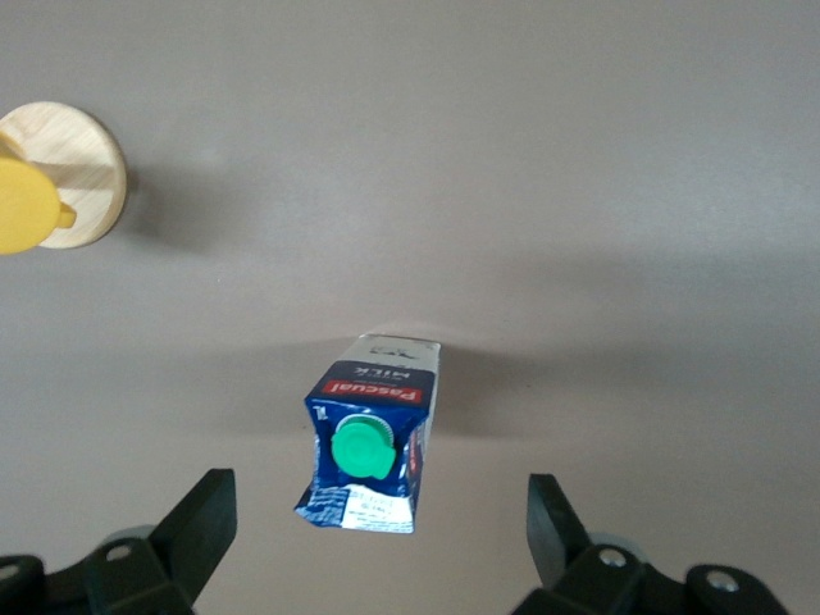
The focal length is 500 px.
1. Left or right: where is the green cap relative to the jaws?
left
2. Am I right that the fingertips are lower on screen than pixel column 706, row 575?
no
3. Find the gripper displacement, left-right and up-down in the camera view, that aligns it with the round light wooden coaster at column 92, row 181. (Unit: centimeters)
28.2 cm to the left; 15.7 cm up
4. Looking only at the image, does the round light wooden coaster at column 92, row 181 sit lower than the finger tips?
no
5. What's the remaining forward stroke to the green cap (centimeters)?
10.1 cm
